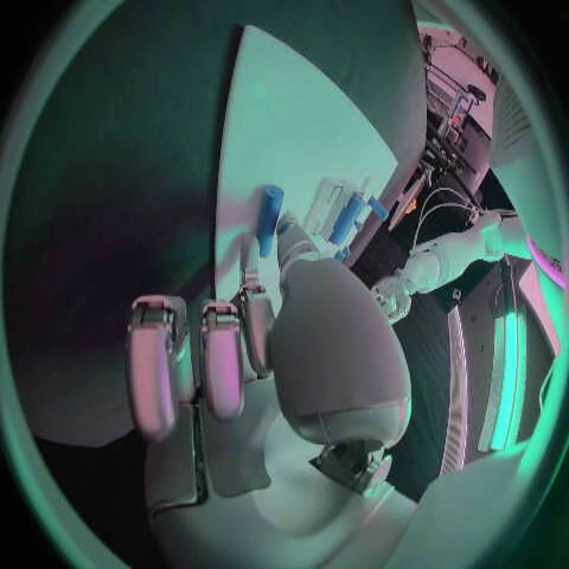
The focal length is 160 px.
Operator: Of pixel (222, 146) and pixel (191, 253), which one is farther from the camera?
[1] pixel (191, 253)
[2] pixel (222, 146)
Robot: [1] pixel (191, 253)
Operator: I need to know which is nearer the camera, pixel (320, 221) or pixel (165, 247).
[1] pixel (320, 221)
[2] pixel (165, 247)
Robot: [2] pixel (165, 247)
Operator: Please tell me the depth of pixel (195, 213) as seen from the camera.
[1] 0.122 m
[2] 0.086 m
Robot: [2] 0.086 m
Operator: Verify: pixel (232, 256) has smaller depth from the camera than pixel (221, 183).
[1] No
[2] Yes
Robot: [1] No
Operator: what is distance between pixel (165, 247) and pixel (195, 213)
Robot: 0.026 m.
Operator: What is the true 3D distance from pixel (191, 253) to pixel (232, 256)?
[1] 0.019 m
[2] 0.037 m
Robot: [2] 0.037 m
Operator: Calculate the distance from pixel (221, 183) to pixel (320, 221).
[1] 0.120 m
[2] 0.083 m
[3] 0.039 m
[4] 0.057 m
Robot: [1] 0.120 m
